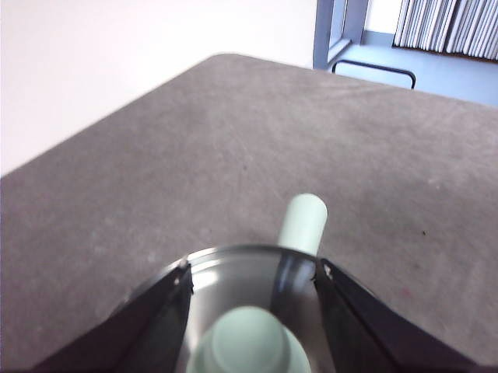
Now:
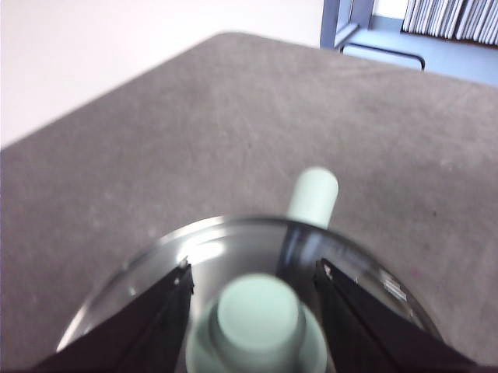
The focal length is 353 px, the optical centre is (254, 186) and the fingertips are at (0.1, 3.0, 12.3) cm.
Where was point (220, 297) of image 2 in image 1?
[214, 328]
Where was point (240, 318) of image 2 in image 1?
[231, 349]
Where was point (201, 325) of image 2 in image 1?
[198, 356]
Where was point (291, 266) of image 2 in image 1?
[282, 292]
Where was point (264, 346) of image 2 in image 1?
out of view
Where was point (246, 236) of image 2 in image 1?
[240, 264]
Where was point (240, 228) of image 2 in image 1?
[236, 256]
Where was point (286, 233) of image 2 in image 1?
[280, 260]
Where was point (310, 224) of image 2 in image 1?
[300, 251]
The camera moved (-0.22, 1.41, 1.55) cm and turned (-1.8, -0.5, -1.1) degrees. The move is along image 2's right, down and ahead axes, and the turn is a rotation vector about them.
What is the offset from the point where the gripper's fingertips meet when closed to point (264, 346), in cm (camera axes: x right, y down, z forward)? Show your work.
In image 1: out of view, so can't triangulate
Depth ~ 10.8 cm
Right of the camera = (x - centre x) * depth / focal length = (264 - 254) * 10.8 / 353 = 0.3 cm
Down from the camera = (y - centre y) * depth / focal length = (346 - 186) * 10.8 / 353 = 4.9 cm
Offset = (right, down, depth) - fingertips = (0.3, 4.9, 10.8) - (0.1, 3.0, 12.3) = (0.2, 1.9, -1.5) cm
Would closing now pinch that exact spot? maybe
